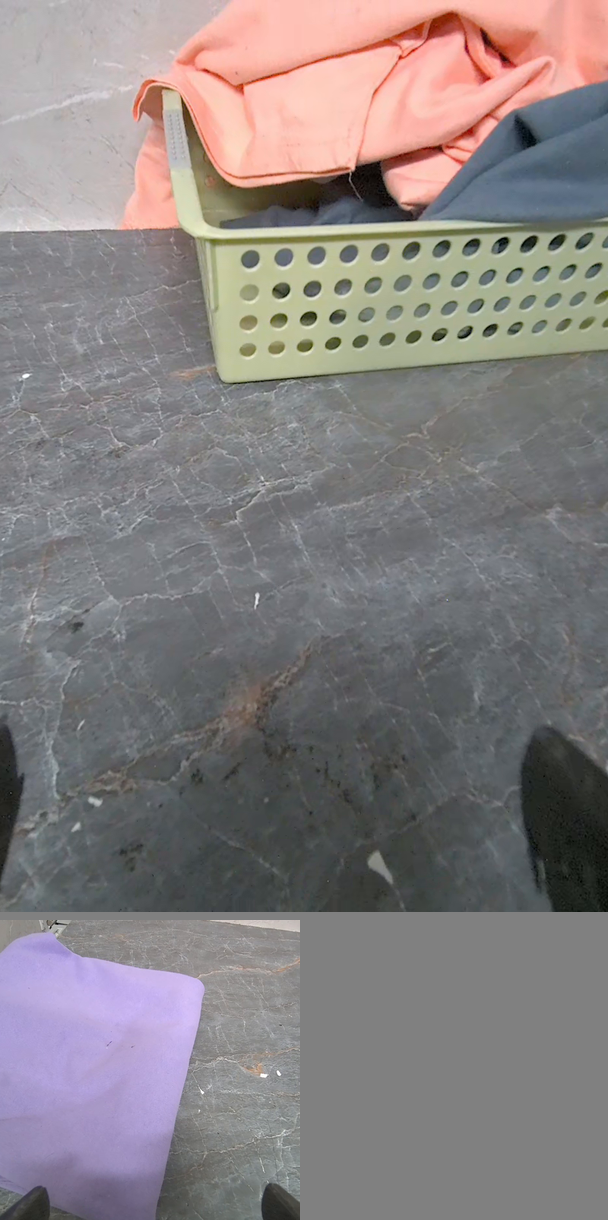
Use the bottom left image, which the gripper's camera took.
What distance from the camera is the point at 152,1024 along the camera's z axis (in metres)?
0.185

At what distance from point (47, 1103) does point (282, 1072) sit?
0.192 metres

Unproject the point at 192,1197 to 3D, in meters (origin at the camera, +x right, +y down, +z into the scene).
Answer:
(0.027, 0.076, 0.136)

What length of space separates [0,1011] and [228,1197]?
214 mm

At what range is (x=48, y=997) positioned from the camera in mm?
196

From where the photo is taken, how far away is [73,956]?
0.227 metres

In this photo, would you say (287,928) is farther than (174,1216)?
Yes

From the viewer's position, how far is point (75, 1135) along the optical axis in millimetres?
140

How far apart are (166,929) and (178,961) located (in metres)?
0.082

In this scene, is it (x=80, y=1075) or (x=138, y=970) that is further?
(x=138, y=970)

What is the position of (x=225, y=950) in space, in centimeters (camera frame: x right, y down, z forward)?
(10.3, -15.3, 30.1)

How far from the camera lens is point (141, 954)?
29.4 cm

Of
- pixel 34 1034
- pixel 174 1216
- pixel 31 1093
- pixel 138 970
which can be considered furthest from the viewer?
pixel 138 970

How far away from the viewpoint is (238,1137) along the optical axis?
15.7cm

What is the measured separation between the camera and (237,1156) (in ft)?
0.490

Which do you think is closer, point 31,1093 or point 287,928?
point 31,1093

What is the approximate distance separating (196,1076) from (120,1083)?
7.0cm

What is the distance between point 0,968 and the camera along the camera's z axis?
0.634ft

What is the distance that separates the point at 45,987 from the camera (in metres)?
0.200

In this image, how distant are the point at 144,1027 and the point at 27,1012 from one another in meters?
0.098

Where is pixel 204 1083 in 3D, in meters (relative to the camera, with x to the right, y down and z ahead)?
(0.046, 0.011, 0.183)

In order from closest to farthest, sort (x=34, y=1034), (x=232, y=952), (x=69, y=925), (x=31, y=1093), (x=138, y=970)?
(x=31, y=1093), (x=34, y=1034), (x=138, y=970), (x=232, y=952), (x=69, y=925)

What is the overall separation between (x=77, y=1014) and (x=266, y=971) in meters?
0.237
